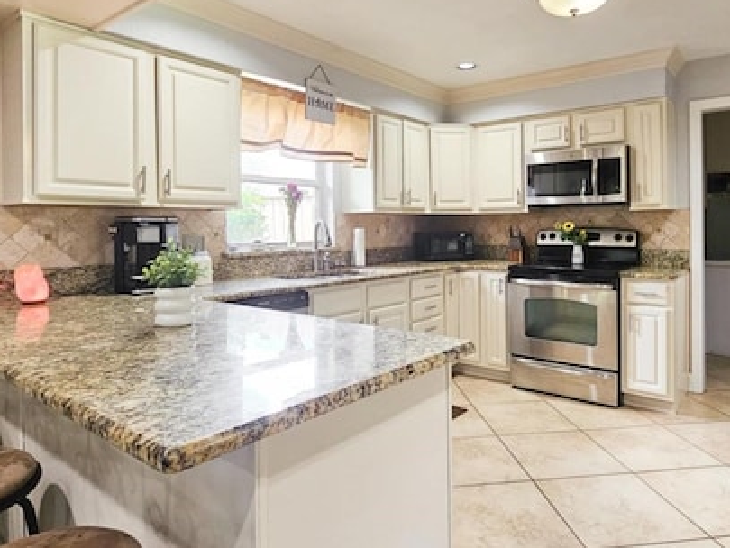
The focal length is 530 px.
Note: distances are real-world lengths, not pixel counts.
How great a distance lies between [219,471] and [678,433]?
3124 mm

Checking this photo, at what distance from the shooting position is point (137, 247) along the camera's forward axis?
8.95 ft

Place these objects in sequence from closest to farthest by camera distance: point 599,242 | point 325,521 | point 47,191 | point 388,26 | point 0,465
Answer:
point 325,521 → point 0,465 → point 47,191 → point 388,26 → point 599,242

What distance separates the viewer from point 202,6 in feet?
9.63

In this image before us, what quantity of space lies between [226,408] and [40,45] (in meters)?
2.09

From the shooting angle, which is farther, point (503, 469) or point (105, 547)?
point (503, 469)

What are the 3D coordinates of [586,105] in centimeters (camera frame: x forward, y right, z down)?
(403, 171, -129)

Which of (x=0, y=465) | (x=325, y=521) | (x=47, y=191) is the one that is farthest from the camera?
(x=47, y=191)

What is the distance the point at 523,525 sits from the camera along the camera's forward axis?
85.9 inches

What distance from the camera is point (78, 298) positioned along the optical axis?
2560mm

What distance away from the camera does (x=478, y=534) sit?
6.99ft

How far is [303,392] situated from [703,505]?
2245 mm

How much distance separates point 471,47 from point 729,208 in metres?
3.67

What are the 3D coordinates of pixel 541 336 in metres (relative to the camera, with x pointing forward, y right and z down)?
(3.95, 1.35, 0.48)

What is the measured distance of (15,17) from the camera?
7.51 ft

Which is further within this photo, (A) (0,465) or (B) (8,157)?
(B) (8,157)

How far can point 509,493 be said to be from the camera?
2.46 meters

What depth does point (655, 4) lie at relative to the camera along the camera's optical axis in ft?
9.55

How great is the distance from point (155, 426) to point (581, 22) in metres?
3.38

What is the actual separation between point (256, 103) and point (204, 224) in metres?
0.83

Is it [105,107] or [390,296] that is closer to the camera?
[105,107]

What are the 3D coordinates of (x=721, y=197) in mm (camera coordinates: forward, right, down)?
(5405, 3780, -801)

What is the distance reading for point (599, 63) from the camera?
12.8 ft
